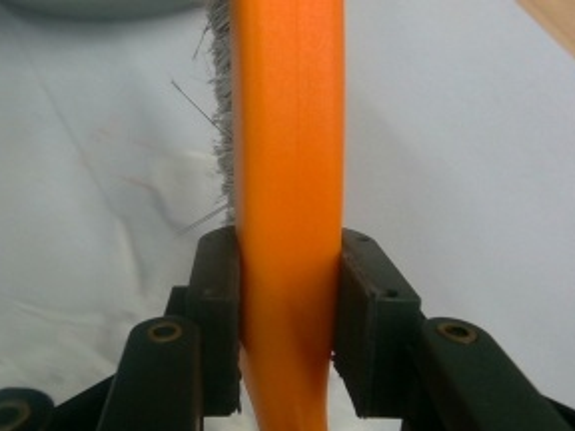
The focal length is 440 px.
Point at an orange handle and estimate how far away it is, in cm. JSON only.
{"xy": [284, 30], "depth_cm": 8.2}
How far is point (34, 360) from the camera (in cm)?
19.3
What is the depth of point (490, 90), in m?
0.262
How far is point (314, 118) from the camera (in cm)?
8.6
